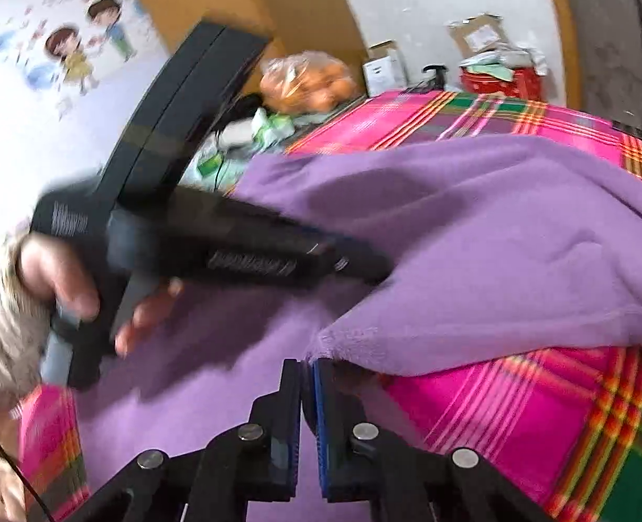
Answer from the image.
In this photo, of pixel column 492, row 229 and pixel column 108, row 63, the one closer to the camera is pixel column 492, row 229.
In this photo, of pixel column 417, row 150 and pixel column 447, row 248, the one closer to the camera is pixel column 447, row 248.
In this photo, of pixel column 142, row 90 and the purple garment at column 520, row 251, the one closer to the camera is the purple garment at column 520, row 251.
In this photo, of pixel column 562, row 152 and pixel column 211, row 230, the one closer to the camera is pixel column 211, row 230.
The direct distance between the purple garment at column 520, row 251 and pixel column 417, row 150 works out to 15 centimetres.
